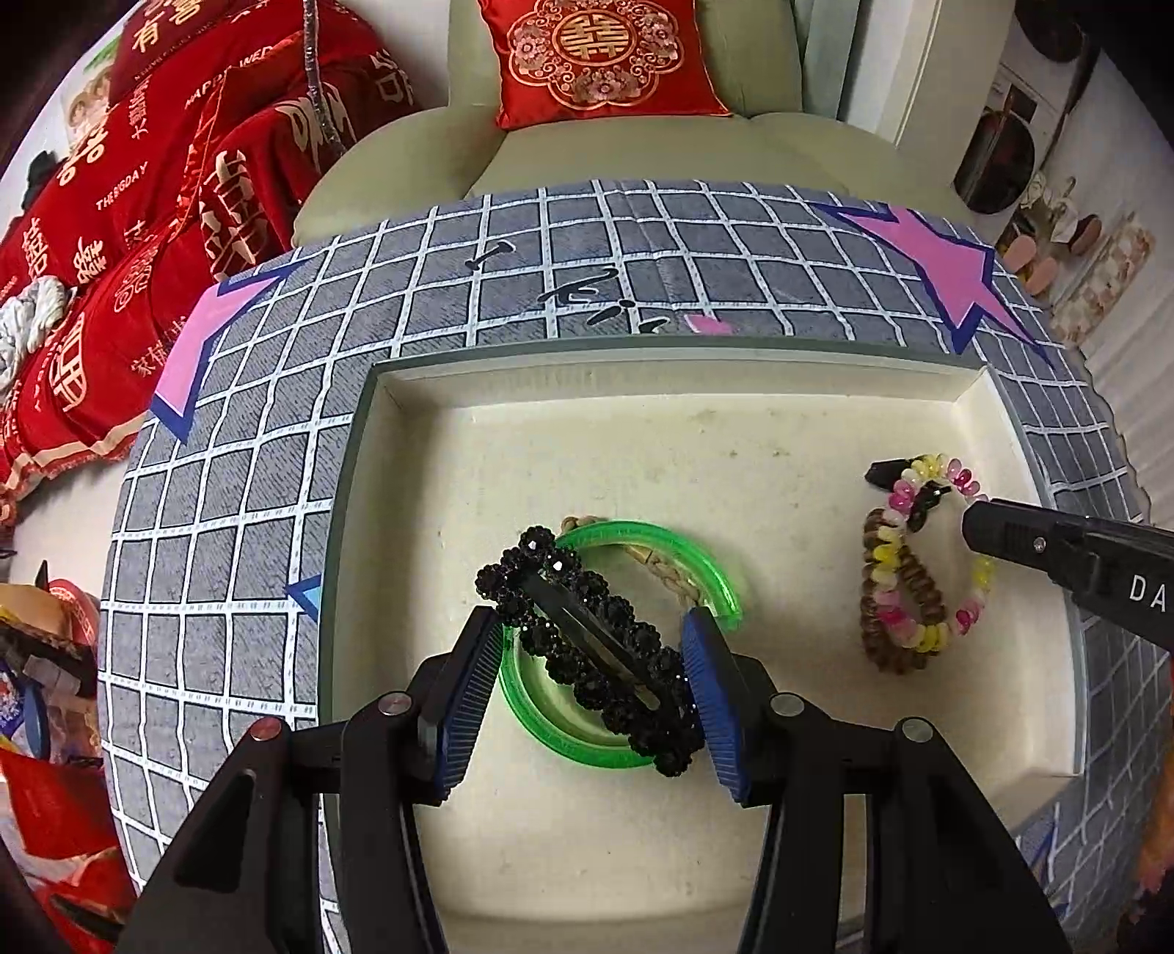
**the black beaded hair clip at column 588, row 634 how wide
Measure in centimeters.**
About 2.6 cm across.

